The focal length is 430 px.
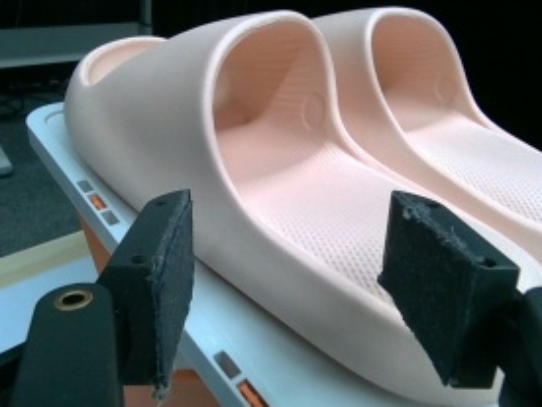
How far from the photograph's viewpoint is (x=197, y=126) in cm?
14.6

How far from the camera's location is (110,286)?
70mm

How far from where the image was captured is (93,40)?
1.81 meters

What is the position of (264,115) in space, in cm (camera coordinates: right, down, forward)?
(-0.4, -4.8, 23.0)

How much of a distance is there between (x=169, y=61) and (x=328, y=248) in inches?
3.72

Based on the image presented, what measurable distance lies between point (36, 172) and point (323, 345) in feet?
5.49

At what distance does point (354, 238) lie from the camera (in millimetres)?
142

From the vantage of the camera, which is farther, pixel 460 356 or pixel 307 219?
pixel 307 219

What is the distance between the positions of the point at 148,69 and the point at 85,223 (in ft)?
0.26

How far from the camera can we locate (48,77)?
2.08 metres

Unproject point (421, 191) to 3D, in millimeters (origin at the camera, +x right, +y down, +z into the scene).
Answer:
(64, -5, 184)

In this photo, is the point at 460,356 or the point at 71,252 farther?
the point at 71,252

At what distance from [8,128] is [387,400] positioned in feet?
6.55

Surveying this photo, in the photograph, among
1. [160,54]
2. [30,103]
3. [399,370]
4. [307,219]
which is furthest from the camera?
[30,103]

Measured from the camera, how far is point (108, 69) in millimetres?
222

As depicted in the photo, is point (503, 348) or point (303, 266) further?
point (303, 266)

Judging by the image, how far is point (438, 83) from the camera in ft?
0.86

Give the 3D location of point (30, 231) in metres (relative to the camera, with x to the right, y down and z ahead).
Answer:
(-0.761, 0.087, 1.313)

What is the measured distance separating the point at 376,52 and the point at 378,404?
0.20 m

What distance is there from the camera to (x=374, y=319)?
4.93 inches

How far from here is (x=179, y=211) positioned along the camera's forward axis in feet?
0.30

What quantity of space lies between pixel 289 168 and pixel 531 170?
115 mm

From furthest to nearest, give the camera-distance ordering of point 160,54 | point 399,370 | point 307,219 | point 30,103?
point 30,103, point 160,54, point 307,219, point 399,370
